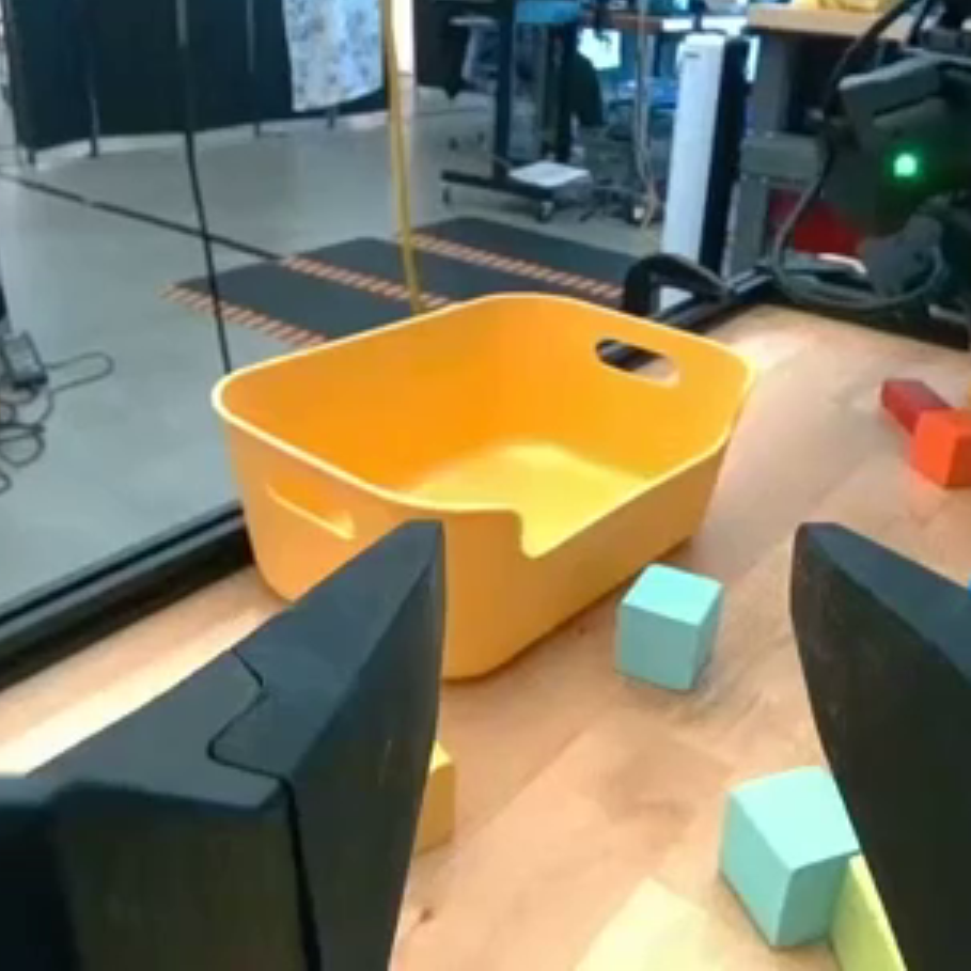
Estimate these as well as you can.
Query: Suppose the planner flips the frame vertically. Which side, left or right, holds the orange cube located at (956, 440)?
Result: right
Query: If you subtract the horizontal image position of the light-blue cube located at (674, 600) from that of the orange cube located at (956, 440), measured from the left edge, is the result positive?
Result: yes
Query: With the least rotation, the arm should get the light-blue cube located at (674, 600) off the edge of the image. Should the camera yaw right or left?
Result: left
